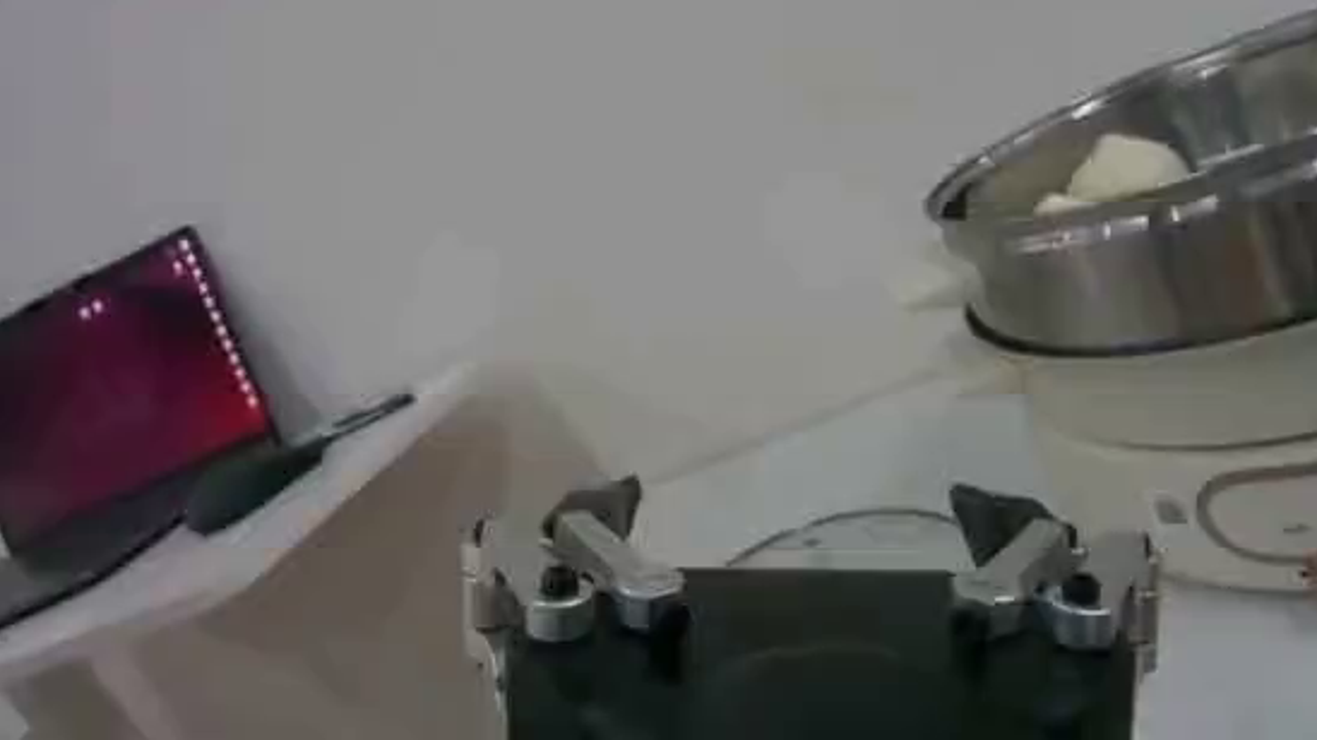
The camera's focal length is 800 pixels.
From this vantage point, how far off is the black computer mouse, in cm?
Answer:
60.9 centimetres.
